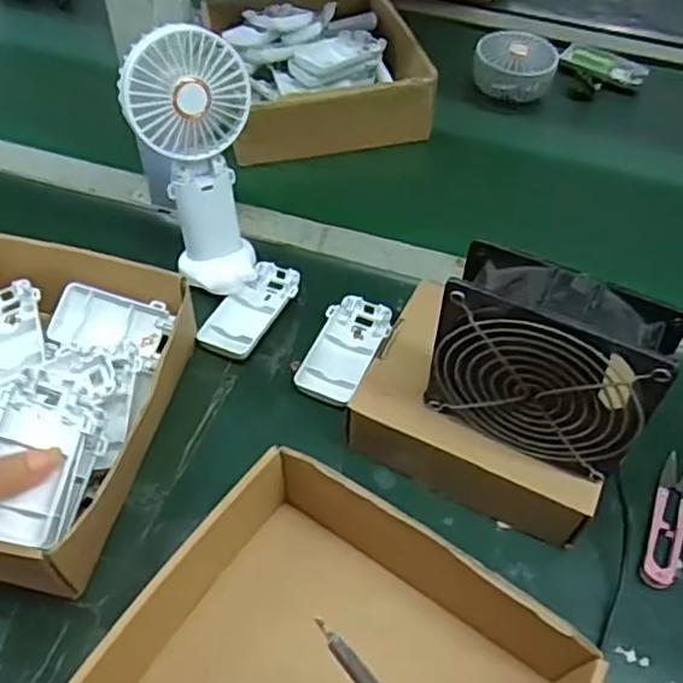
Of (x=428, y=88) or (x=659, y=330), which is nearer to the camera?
(x=659, y=330)

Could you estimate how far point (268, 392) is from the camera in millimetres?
503

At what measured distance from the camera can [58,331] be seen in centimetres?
49.8

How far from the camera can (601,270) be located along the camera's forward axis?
786 mm

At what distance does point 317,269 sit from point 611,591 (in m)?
0.33

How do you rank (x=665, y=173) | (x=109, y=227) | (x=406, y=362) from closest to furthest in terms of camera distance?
(x=406, y=362) < (x=109, y=227) < (x=665, y=173)

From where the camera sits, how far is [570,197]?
31.44 inches

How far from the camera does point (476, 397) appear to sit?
0.41 meters

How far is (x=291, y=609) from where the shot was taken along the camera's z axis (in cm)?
41.8

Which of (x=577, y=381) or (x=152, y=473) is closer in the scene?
(x=577, y=381)

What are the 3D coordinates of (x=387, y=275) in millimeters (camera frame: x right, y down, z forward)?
(39, -56, 578)

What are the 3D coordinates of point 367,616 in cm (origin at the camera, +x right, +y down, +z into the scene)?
(1.6, 16.8, 41.8)

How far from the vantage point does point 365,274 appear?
57.9cm

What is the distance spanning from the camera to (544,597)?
425 mm

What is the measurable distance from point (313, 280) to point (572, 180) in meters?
0.39

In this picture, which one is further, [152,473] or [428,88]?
[428,88]

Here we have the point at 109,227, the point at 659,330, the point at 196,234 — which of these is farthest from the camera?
the point at 109,227

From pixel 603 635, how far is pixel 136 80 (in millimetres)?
459

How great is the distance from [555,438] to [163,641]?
257 millimetres

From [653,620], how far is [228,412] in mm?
307

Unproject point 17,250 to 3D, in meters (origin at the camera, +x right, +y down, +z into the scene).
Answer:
(-0.243, -0.068, 0.512)

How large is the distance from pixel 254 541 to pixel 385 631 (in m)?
0.10

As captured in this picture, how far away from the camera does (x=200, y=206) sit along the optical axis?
52.8 centimetres
